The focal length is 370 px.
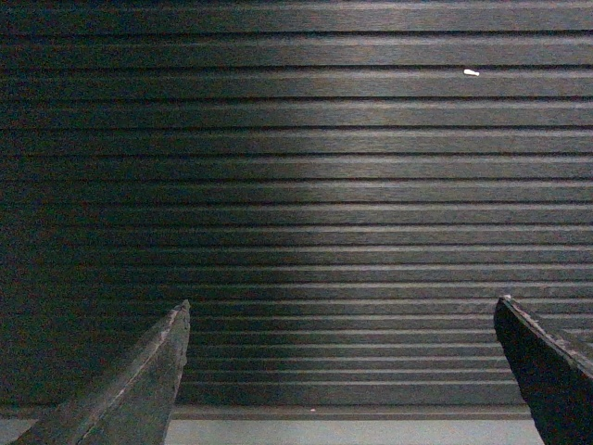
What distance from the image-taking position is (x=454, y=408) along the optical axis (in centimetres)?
47.5

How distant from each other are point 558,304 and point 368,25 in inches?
13.29

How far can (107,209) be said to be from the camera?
0.333 meters

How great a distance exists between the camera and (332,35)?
0.264 metres

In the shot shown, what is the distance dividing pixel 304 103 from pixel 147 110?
122 millimetres

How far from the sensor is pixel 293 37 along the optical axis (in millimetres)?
263

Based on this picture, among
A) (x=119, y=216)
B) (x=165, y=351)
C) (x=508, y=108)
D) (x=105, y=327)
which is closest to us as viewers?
(x=165, y=351)

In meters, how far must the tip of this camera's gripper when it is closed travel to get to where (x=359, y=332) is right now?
0.330

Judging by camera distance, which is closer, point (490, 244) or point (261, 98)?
point (261, 98)

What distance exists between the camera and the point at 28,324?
399 millimetres

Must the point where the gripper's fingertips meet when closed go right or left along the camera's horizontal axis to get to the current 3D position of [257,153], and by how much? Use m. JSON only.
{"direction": "left", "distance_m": 0.047}

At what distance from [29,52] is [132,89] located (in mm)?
74

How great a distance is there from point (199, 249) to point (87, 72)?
0.170m

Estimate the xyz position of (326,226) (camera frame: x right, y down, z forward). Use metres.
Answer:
(0.021, -0.004, 0.345)

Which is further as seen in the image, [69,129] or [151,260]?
[151,260]

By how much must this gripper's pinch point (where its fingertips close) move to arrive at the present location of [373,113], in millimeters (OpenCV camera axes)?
(45, -114, 186)

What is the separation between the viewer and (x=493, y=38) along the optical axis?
26.4 cm

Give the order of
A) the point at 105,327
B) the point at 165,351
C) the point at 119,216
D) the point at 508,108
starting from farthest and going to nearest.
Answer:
the point at 105,327, the point at 119,216, the point at 508,108, the point at 165,351

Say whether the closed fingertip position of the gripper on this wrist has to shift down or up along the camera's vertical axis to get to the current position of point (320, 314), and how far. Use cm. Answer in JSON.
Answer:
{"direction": "down", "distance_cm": 6.8}

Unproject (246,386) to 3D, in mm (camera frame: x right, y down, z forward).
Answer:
(-72, 194, 463)

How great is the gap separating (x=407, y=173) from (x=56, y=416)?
0.293 m

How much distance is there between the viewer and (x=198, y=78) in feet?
0.904

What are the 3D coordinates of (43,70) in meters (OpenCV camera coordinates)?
(-0.193, -0.119, 0.274)

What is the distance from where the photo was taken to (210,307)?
0.395 metres

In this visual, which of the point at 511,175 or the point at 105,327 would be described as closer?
the point at 511,175

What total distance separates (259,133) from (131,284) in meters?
0.207

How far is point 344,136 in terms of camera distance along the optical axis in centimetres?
29.7
